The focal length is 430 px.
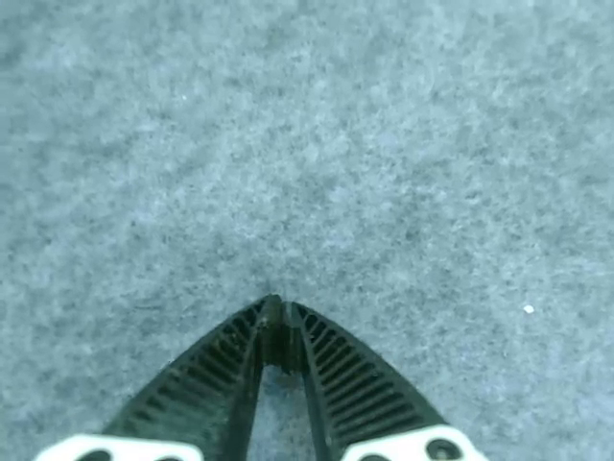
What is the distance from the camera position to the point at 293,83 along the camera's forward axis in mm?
126

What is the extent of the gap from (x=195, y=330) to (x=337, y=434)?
62mm

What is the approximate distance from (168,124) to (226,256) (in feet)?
0.14

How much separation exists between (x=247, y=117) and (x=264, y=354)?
0.07 m

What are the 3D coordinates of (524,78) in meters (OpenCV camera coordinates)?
(0.058, -0.043, 0.122)

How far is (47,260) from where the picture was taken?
0.13 m

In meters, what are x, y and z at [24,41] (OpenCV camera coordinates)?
(-0.090, -0.058, 0.131)

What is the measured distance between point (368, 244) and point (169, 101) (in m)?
0.07

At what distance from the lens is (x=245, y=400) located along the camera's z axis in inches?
3.61

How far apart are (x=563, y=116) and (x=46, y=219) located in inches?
5.95

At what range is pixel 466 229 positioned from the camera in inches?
4.76

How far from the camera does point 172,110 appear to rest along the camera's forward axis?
0.13 meters

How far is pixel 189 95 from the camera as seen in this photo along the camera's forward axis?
0.13m

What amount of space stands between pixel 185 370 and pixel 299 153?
6.5 centimetres

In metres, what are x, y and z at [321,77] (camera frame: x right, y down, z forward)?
(0.001, -0.044, 0.126)

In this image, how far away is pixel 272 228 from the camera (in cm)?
12.3

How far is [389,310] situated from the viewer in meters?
0.12

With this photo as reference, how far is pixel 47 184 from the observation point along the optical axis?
0.13m
